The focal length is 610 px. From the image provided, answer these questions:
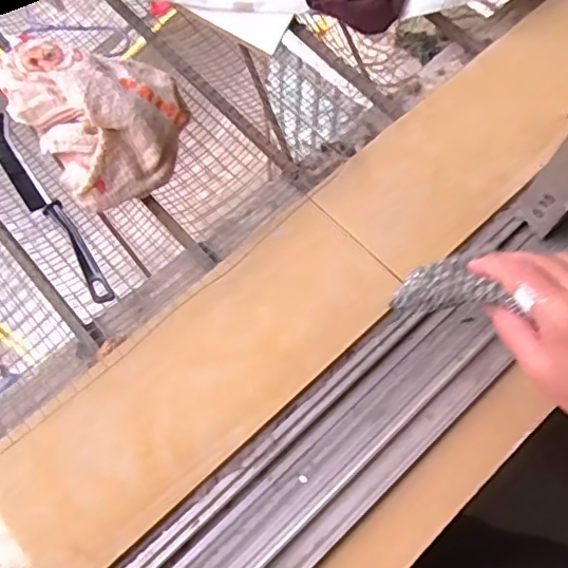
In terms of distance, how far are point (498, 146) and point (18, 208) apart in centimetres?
41.0

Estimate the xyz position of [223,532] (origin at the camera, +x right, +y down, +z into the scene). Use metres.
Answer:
(-0.041, 0.167, 0.411)

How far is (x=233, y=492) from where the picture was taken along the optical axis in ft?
1.380

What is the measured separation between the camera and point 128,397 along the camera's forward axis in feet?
1.410

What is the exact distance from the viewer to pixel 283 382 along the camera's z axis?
17.34 inches

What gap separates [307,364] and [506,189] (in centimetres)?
22.2

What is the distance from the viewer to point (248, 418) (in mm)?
431

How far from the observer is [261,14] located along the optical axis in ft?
1.872

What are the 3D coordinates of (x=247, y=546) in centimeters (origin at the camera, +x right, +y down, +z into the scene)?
(-2.4, 17.3, 40.6)

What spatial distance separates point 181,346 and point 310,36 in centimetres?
33.2

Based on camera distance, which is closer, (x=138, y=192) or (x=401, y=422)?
(x=401, y=422)

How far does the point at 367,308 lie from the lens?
1.521 feet

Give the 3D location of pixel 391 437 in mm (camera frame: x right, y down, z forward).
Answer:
(75, 108, 432)

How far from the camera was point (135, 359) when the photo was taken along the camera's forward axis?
1.430 feet

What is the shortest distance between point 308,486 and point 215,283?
158 mm

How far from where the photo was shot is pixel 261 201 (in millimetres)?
532

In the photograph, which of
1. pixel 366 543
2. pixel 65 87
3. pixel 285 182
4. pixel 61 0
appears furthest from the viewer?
pixel 61 0

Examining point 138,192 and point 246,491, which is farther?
point 138,192

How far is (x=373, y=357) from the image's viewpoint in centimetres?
45.4

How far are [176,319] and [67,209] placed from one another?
0.159 m

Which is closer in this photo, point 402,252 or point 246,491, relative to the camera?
point 246,491

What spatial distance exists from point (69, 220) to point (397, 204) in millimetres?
269

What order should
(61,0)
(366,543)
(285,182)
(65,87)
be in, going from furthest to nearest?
(61,0) > (285,182) > (65,87) > (366,543)
